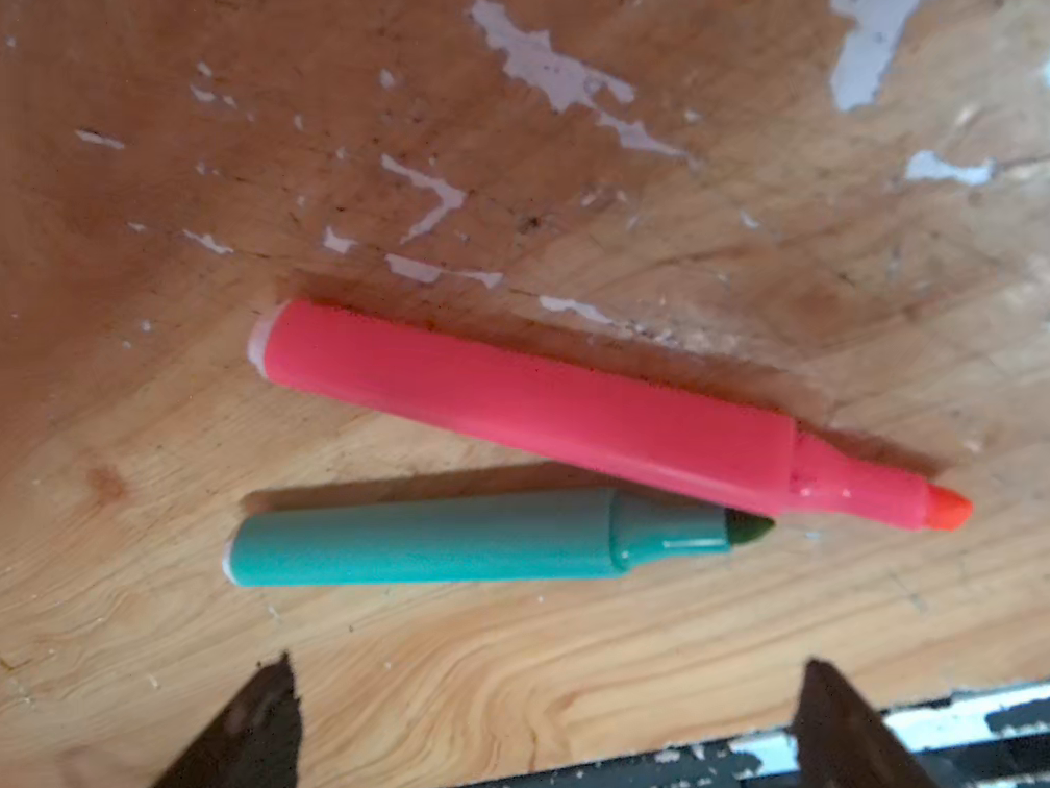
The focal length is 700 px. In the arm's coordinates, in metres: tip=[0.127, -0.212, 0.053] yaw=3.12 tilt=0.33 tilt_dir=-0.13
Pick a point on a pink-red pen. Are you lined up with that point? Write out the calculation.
Pink-red pen: pixel (561, 414)
Where the gripper would land: (598, 518)
Offset right in the image ≈ -0.007 m
Offset up in the image ≈ 0.019 m
Image right, in the arm's axes = (cos(yaw), sin(yaw)) = (cos(3.12), sin(3.12)) = (-1.000, 0.022)
Image up, in the arm's axes = (-sin(yaw), cos(yaw)) = (-0.022, -1.000)
Move = offset right * image right + offset up * image up = -0.007 * (-1.000, 0.022) + 0.019 * (-0.022, -1.000) = (0.007, -0.019) m
Target = tip + move = (0.127, -0.212) + (0.007, -0.019) = (0.134, -0.231) m
Length of the move = sqrt(0.007^2 + (-0.019)^2) = 0.02025 m
Lined up (within 0.02 m)? 0.02025 >= 0.02, so no
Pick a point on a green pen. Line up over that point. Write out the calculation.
Green pen: pixel (452, 539)
Where the gripper would land: (598, 518)
Offset right in the image ≈ -0.030 m
Offset up in the image ≈ -0.013 m
Image right, in the arm's axes = (cos(yaw), sin(yaw)) = (cos(3.12), sin(3.12)) = (-1.000, 0.022)
Image up, in the arm's axes = (-sin(yaw), cos(yaw)) = (-0.022, -1.000)
Move = offset right * image right + offset up * image up = -0.030 * (-1.000, 0.022) + (-0.013) * (-0.022, -1.000) = (0.030, 0.012) m
Target = tip + move = (0.127, -0.212) + (0.030, 0.012) = (0.157, -0.200) m
Length of the move = sqrt(0.030^2 + 0.012^2) = 0.032 m
Lined up to begin with (within 0.02 m)? 0.032 >= 0.02, so no
